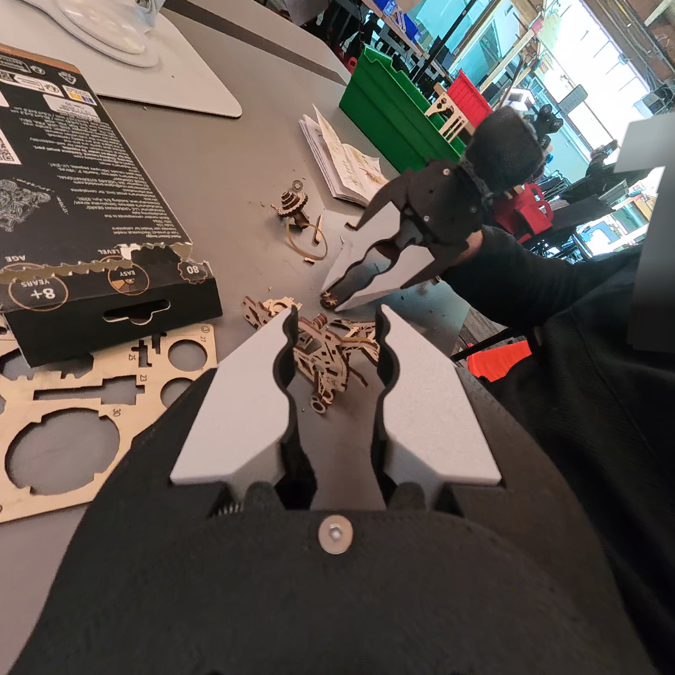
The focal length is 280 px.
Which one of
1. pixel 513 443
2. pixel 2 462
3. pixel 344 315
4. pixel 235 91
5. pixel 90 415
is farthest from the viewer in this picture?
pixel 235 91

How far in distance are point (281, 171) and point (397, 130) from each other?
373mm

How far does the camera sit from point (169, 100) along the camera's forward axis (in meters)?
0.272

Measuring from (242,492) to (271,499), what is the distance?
0.011 m

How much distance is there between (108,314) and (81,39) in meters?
0.266

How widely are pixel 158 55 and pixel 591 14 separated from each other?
728.5 centimetres

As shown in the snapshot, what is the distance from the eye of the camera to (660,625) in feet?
0.471

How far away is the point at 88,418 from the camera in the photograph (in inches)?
5.21

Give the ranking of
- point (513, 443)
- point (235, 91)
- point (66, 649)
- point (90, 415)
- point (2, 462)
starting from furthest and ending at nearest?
point (235, 91) → point (90, 415) → point (2, 462) → point (513, 443) → point (66, 649)

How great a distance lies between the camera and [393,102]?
54.6 centimetres

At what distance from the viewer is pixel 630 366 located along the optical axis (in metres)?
0.211

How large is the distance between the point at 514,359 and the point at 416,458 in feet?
6.258

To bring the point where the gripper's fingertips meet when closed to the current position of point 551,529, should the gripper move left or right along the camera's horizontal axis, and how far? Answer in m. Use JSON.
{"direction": "right", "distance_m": 0.040}

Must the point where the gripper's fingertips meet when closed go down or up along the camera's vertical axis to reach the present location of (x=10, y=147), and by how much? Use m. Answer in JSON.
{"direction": "up", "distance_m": 0.080}

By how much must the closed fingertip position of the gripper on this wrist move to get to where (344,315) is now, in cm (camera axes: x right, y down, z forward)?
(0.6, -0.6, 12.7)

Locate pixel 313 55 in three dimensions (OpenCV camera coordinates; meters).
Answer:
(-0.055, -0.657, 0.661)

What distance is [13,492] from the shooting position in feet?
0.352

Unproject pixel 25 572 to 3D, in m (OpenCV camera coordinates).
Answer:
(-0.113, 0.085, 0.103)

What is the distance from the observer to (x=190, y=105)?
28.8 cm

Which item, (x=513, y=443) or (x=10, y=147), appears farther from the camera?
(x=10, y=147)

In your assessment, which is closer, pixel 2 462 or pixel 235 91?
pixel 2 462

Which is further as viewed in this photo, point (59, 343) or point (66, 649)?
point (59, 343)

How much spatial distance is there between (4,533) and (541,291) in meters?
0.497

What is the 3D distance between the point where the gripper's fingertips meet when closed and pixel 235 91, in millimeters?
388

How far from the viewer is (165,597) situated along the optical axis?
42 mm

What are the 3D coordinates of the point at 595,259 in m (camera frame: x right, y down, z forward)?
(0.339, -0.102, 0.372)

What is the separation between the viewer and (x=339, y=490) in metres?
0.190
